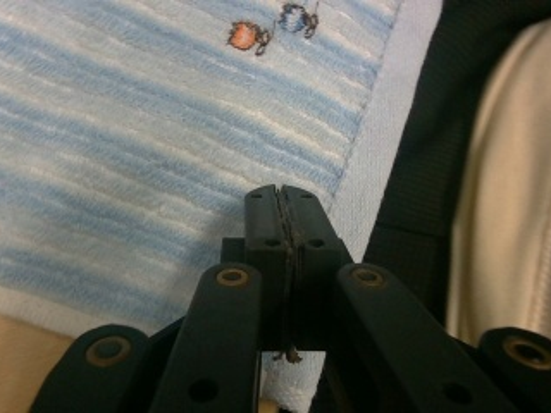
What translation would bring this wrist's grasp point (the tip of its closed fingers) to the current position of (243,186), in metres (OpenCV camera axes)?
(-0.011, -0.014, 0.015)

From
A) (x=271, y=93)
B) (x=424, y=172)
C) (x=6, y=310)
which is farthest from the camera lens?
(x=424, y=172)

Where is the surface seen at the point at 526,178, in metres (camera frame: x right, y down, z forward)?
(0.112, -0.013, 0.177)

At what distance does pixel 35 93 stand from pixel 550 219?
20.8 cm

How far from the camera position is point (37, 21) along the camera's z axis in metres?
0.114

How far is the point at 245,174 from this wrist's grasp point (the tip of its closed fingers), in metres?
0.027

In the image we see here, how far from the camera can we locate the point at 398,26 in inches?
5.99

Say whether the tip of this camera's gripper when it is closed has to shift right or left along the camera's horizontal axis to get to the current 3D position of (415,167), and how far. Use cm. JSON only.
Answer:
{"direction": "right", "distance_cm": 5.9}

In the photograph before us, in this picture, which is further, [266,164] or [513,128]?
[513,128]

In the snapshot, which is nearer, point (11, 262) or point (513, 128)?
point (11, 262)

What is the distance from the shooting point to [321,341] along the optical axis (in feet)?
0.279

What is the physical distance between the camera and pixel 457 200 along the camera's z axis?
0.172 metres

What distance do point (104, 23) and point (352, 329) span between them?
4.68 inches

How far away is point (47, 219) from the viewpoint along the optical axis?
4.40 inches

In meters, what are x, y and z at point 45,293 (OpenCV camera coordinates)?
(-0.071, 0.027, 0.110)

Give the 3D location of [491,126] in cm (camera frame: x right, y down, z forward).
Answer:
(9.8, -3.6, 17.8)

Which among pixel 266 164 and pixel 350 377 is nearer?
pixel 350 377

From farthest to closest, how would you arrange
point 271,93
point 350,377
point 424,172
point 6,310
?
1. point 424,172
2. point 271,93
3. point 6,310
4. point 350,377

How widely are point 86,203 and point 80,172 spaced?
0.010m

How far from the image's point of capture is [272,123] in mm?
132

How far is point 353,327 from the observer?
0.066 metres

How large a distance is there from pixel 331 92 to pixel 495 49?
0.100m

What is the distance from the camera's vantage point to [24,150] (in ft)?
0.364

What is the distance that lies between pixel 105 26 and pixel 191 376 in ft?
0.379

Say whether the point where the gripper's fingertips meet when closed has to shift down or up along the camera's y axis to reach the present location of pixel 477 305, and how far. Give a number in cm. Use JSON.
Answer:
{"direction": "down", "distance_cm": 3.5}

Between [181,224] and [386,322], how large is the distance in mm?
79

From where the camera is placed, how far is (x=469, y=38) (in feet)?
0.573
